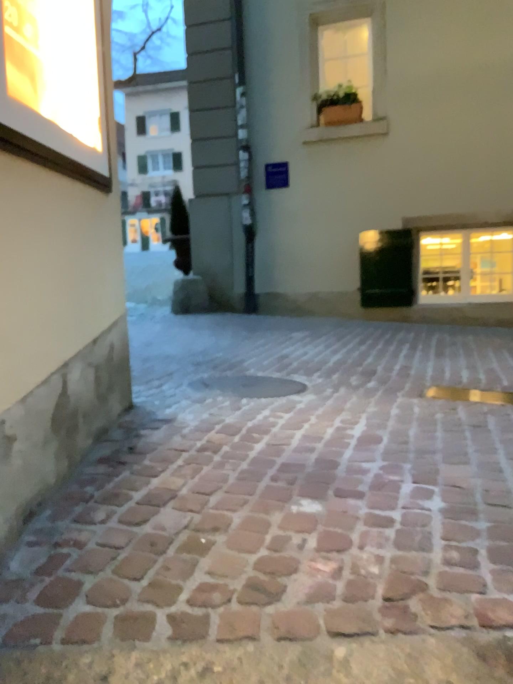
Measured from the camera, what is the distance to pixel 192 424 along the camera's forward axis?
248 centimetres

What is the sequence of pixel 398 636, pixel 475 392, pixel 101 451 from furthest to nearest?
1. pixel 475 392
2. pixel 101 451
3. pixel 398 636

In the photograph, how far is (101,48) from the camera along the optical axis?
7.73ft

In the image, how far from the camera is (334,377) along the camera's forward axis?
3.57 metres

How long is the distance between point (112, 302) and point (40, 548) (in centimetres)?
120

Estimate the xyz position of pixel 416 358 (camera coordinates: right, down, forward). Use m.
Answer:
(1.19, 0.17, 4.23)

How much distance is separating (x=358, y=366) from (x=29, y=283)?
2678mm

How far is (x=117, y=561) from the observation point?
4.64 ft

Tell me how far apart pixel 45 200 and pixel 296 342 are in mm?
3281

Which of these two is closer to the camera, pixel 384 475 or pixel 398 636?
pixel 398 636

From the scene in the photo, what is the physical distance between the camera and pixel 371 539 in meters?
1.48

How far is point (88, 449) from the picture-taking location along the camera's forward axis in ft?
6.95

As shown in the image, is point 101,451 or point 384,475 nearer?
point 384,475

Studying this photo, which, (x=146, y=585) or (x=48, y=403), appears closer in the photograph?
(x=146, y=585)

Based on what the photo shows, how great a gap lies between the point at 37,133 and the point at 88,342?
31.9 inches

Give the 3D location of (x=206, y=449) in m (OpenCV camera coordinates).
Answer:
(-0.19, 0.44, 2.18)

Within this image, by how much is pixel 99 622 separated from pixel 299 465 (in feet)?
3.15

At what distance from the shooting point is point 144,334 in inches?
191

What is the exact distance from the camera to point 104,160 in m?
2.29

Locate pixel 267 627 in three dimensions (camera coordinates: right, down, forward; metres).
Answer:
(0.02, 0.60, 1.17)

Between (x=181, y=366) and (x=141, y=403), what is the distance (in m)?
0.99

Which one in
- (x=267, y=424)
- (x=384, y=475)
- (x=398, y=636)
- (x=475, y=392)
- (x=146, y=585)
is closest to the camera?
(x=398, y=636)

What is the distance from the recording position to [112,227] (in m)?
2.49
